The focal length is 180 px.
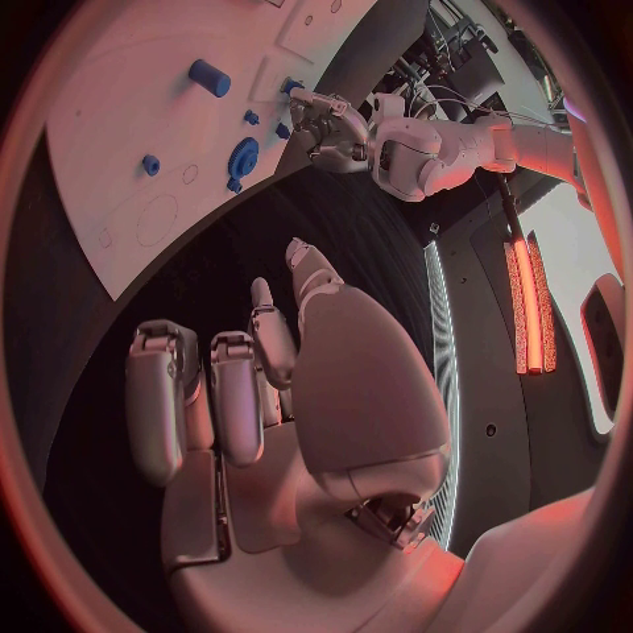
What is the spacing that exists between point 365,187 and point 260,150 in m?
1.70

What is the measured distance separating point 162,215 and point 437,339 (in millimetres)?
1926

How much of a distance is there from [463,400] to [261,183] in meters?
1.61

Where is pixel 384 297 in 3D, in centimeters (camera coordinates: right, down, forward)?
(48.8, -9.5, 112.4)

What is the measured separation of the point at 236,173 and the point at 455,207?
9.244 feet

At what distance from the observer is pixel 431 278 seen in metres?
1.90

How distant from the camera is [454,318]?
1.39m

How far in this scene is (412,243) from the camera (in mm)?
2005

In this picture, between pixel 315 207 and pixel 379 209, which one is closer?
pixel 315 207

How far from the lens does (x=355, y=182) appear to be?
1479 millimetres

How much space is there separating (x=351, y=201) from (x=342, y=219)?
311 mm

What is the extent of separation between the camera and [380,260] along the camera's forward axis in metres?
1.25

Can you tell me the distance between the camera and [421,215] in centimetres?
207.5

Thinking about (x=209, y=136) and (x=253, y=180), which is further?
(x=253, y=180)

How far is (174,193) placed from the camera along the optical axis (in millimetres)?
171

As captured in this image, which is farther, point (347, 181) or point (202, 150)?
point (347, 181)

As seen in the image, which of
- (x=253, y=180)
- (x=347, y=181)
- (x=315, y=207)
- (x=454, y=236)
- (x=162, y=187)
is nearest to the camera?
(x=162, y=187)

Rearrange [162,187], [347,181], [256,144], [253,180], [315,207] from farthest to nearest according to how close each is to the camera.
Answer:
[347,181] → [315,207] → [253,180] → [256,144] → [162,187]

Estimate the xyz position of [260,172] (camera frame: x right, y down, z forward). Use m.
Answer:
(-0.113, -0.257, 0.342)

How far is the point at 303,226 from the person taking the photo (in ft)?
2.63

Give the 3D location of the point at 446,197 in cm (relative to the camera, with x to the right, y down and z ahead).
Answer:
(182.9, -127.8, 179.1)

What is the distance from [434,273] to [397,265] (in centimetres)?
92.3

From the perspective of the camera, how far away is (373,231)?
1.33 meters
